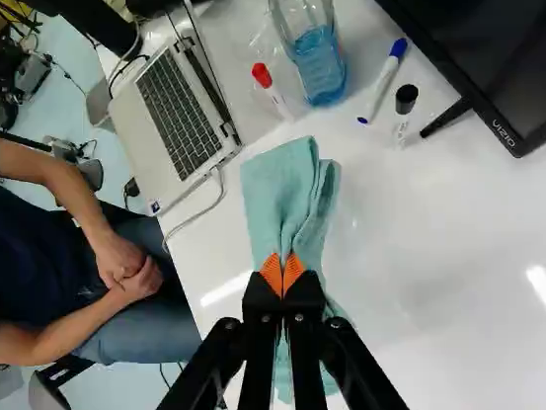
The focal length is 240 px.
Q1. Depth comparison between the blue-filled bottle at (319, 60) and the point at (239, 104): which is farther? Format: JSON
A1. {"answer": "point at (239, 104)"}

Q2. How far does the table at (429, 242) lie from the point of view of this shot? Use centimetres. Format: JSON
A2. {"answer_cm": 28.6}

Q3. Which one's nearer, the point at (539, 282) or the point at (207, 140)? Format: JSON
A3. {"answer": "point at (539, 282)"}

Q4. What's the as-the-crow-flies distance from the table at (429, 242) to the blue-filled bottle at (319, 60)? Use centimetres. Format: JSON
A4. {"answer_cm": 26.0}

